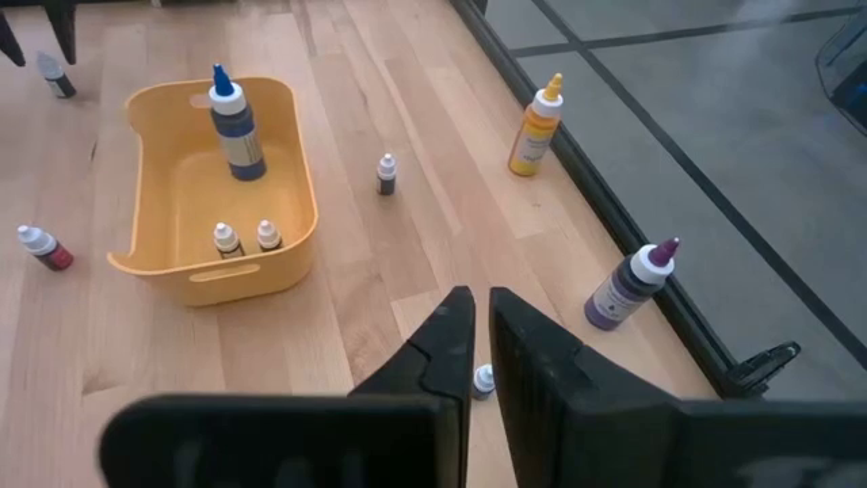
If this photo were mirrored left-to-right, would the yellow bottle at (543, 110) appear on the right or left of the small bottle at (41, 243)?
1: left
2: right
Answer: 1
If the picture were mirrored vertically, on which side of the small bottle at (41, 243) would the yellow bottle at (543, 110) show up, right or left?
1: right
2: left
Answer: 1
